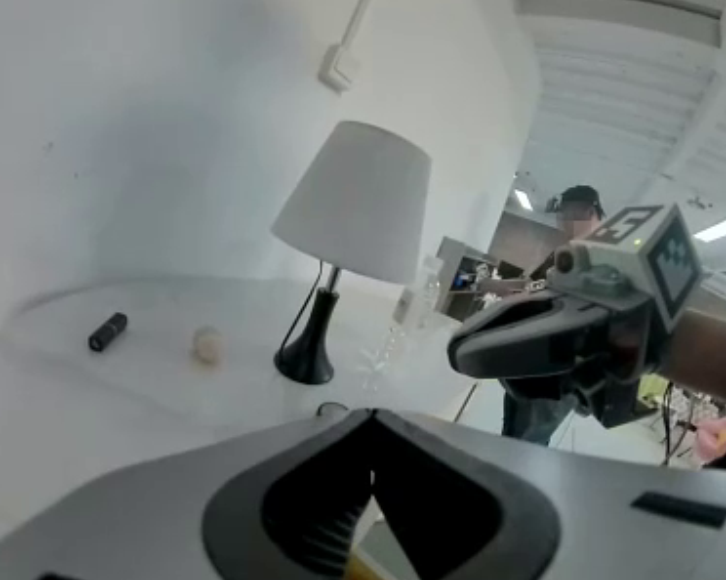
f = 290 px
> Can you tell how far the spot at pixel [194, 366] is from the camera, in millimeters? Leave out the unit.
379
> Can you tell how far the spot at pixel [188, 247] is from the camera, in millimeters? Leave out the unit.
595
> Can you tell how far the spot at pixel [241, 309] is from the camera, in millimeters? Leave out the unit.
590
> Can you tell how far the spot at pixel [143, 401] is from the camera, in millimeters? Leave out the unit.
286
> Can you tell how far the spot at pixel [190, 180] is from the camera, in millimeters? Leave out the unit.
538
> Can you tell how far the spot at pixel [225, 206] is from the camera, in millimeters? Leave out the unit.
621
